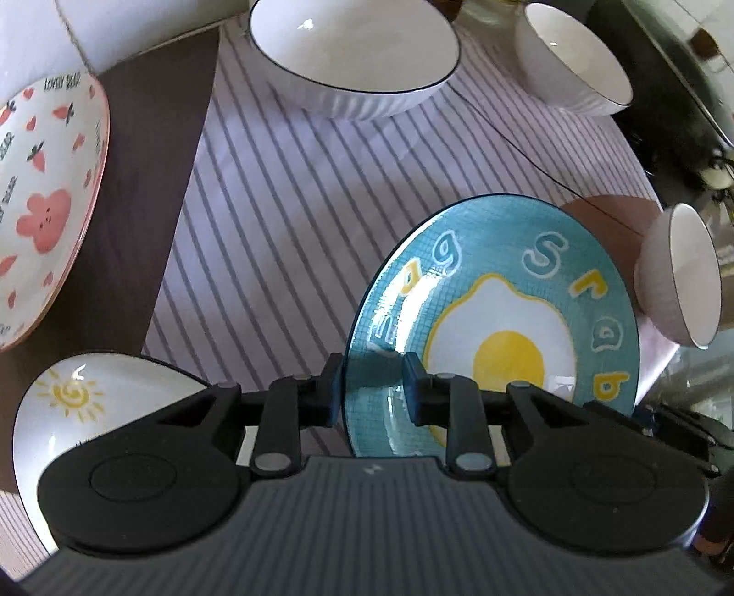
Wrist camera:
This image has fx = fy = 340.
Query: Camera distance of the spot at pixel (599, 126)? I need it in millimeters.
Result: 246 millimeters
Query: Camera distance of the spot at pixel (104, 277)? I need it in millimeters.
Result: 152 millimeters
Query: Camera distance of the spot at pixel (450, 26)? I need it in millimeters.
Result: 164 millimeters
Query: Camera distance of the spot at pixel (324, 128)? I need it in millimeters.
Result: 191 millimeters
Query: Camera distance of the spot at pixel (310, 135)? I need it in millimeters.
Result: 188 millimeters
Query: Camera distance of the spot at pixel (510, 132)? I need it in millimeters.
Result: 219 millimeters
